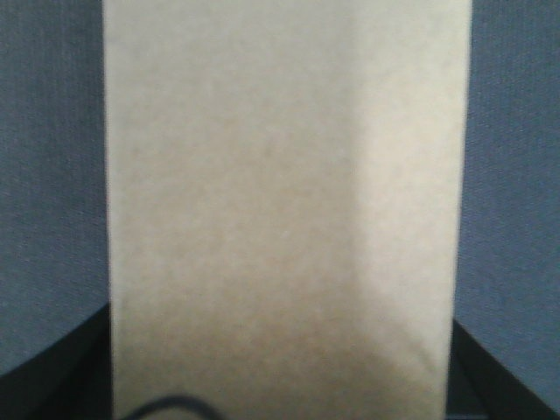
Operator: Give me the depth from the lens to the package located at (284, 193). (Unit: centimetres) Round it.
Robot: around 7 cm
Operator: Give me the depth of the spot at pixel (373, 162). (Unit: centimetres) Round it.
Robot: around 7 cm
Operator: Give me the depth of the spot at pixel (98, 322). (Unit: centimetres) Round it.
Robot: around 9 cm
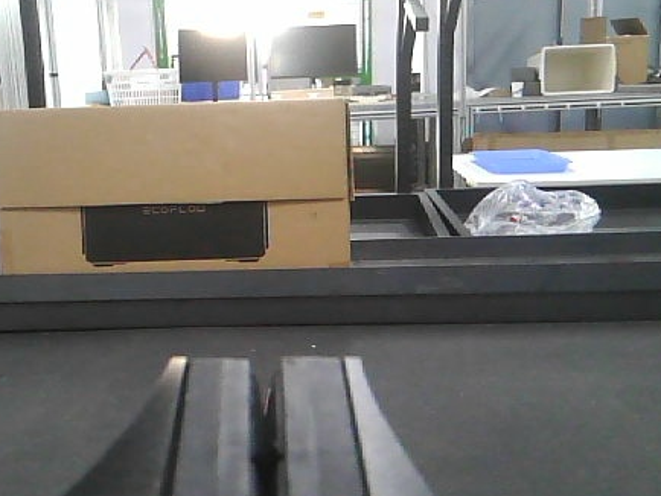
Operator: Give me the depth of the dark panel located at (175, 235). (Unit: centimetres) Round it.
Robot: around 98 cm
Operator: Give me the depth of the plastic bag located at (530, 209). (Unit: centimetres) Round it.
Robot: around 174 cm
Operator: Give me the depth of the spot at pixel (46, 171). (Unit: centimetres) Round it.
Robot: around 96 cm
